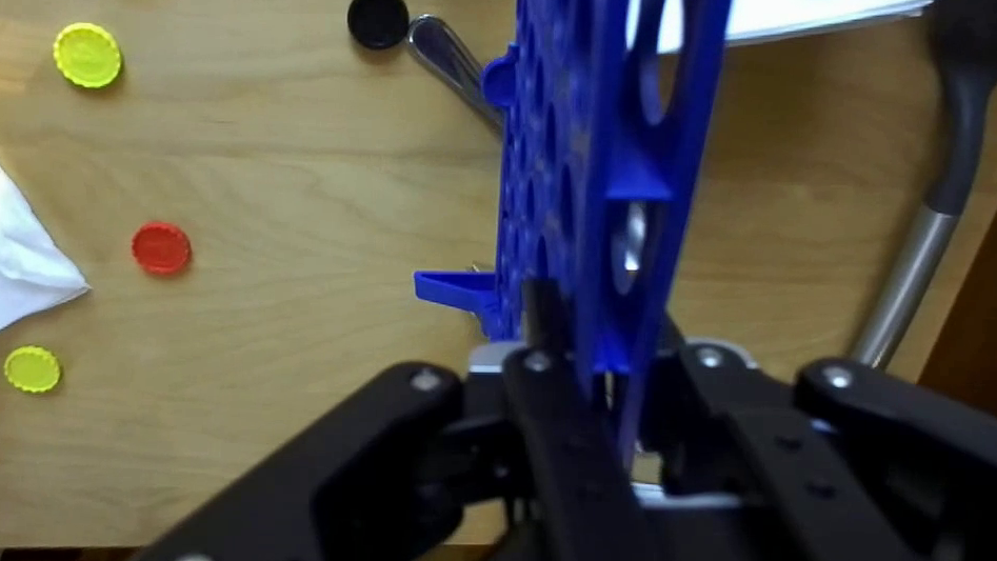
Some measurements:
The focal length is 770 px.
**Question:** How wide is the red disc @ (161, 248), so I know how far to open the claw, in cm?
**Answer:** The red disc @ (161, 248): about 3.5 cm.

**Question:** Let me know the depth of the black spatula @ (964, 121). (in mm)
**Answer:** Depth: 429 mm.

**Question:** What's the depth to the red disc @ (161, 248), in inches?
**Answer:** About 17.5 in.

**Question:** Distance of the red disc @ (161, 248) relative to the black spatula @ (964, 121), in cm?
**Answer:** That's roughly 45.7 cm.

